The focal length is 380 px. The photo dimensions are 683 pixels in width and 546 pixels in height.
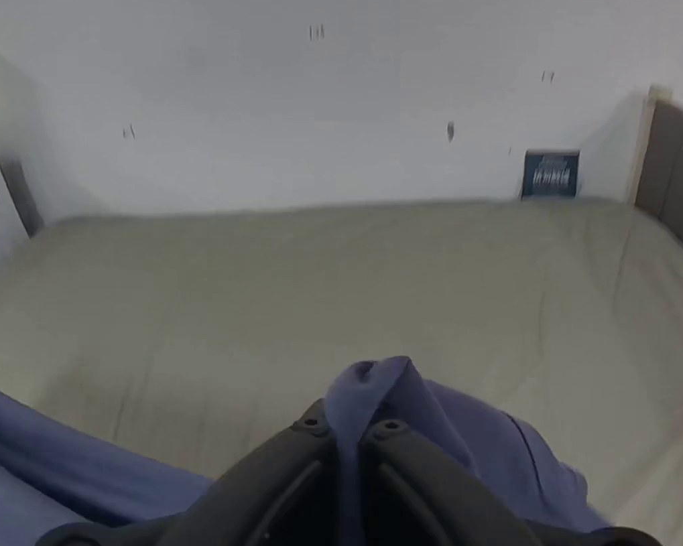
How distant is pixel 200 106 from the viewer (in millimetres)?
967

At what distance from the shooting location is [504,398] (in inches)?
19.52

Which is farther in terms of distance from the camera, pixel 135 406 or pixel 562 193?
pixel 562 193

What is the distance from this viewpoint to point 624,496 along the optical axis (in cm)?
33.7

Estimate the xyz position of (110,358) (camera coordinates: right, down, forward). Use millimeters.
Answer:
(-434, 167, 627)

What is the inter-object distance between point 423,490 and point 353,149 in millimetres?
1013

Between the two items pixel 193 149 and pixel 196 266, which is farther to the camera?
pixel 193 149

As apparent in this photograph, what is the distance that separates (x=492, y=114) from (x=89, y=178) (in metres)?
1.332

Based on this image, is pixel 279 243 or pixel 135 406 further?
pixel 279 243

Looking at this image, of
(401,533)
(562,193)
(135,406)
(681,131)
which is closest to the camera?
(401,533)

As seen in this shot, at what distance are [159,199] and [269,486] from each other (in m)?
1.273

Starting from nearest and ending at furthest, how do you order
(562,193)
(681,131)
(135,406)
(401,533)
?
(401,533) → (135,406) → (681,131) → (562,193)

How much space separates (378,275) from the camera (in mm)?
760

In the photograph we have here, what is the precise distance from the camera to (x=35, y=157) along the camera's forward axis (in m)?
1.110

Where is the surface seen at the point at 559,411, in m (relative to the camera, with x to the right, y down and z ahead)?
(0.301, 0.201, 0.457)

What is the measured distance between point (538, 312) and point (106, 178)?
4.372ft

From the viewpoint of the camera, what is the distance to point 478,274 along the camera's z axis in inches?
28.50

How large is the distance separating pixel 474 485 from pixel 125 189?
1367 millimetres

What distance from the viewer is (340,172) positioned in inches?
41.37

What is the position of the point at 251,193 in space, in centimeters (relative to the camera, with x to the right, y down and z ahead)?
(-27.4, -23.6, 111.8)

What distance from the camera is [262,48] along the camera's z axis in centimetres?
86.2

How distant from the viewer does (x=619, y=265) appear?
2.191 feet

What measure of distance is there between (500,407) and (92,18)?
1398 millimetres
